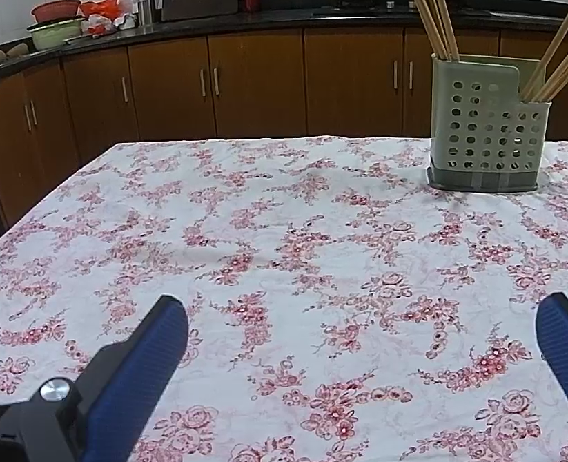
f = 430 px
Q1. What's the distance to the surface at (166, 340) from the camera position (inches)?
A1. 4.5 inches

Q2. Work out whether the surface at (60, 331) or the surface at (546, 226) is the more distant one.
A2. The surface at (546, 226)

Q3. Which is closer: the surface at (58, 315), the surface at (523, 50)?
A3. The surface at (58, 315)

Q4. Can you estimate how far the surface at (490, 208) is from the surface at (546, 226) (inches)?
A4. 2.5 inches

